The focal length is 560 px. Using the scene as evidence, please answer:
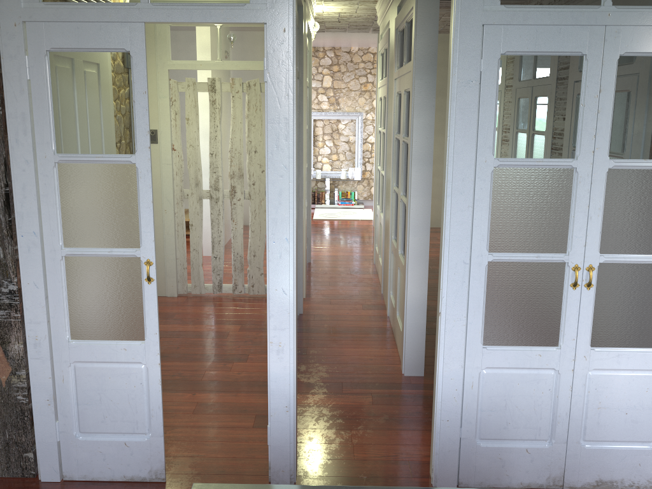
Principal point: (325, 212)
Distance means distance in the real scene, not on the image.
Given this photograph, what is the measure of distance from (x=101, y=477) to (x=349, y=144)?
862cm

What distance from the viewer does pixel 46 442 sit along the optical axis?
275cm

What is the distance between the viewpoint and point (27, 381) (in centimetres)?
273

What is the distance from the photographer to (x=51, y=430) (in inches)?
108

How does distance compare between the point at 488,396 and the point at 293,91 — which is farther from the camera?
the point at 488,396

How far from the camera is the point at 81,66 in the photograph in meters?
2.45

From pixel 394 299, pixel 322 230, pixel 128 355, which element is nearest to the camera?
pixel 128 355

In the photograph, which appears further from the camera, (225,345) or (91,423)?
(225,345)

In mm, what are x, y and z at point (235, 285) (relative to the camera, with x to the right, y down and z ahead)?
(-892, 719, 5583)

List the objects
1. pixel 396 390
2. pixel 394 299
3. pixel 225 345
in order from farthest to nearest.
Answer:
1. pixel 394 299
2. pixel 225 345
3. pixel 396 390

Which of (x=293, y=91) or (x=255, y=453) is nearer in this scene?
(x=293, y=91)

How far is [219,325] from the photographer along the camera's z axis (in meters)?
4.84

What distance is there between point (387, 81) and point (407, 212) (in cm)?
200

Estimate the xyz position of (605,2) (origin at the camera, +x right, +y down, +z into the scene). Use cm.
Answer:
(117, -88, 236)

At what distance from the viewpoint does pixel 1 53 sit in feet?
7.99

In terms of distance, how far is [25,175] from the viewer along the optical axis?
2515mm

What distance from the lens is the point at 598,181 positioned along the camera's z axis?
8.17ft

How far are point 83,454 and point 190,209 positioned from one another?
9.69 ft

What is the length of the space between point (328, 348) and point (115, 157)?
2.47 meters

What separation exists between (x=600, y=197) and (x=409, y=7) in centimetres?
198

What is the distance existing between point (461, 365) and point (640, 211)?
1068mm

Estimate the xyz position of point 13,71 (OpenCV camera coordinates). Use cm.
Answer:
(-135, -61, 244)

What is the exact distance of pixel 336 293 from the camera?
18.7ft
